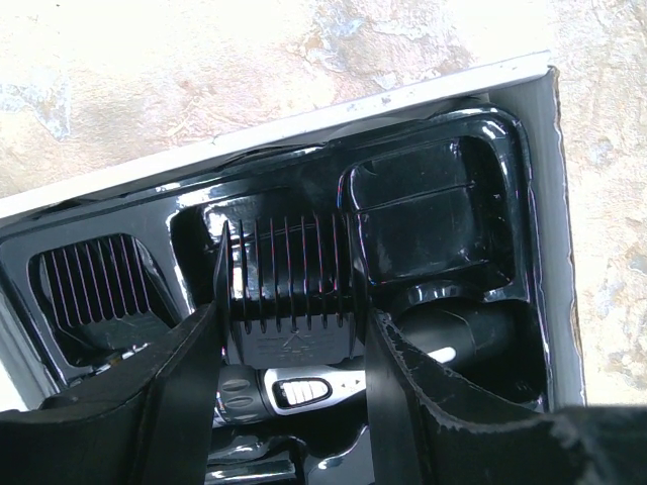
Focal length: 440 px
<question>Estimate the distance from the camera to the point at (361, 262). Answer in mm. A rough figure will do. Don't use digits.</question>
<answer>One hundred forty-two millimetres</answer>
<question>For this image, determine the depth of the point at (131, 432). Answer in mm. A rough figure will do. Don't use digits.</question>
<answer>Sixty-one millimetres</answer>
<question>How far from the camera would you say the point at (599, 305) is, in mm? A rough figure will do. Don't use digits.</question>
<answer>Two hundred eight millimetres</answer>
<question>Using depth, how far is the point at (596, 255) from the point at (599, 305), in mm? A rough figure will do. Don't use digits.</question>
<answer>Twenty-seven millimetres</answer>
